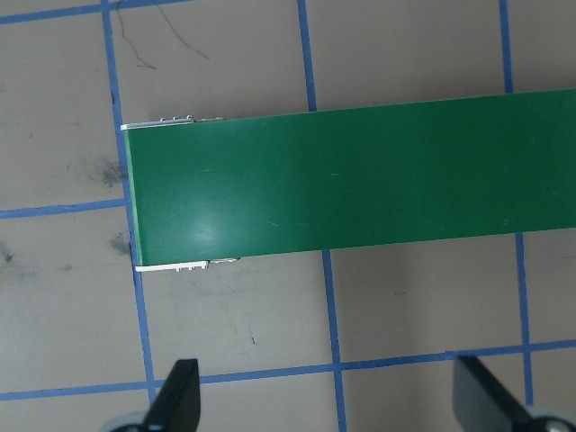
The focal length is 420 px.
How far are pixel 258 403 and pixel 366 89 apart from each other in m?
0.420

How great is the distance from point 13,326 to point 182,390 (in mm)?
535

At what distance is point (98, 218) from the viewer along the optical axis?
0.526 metres

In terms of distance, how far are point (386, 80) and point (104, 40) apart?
1.153 feet

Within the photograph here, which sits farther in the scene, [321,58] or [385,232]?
[321,58]

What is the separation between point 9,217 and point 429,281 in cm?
53.9

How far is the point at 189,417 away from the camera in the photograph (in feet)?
0.429

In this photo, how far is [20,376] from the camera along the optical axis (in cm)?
53.8

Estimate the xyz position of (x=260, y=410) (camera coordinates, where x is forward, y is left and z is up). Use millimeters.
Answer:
(535, 42, -254)

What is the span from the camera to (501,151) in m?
0.447

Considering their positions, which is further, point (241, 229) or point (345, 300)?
point (345, 300)

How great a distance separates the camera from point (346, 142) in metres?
0.448

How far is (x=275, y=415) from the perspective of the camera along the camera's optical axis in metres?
0.535

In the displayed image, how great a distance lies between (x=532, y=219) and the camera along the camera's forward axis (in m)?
0.449

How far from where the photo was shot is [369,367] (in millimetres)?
530

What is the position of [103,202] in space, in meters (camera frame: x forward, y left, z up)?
(0.524, 0.238, 0.014)

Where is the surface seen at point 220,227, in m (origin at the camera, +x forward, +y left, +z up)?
(0.453, 0.080, -0.015)

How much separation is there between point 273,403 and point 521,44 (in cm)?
54.5

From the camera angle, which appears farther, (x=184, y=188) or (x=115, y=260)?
(x=115, y=260)

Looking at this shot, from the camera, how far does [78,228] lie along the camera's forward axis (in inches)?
20.74

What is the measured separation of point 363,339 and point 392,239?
0.508 ft
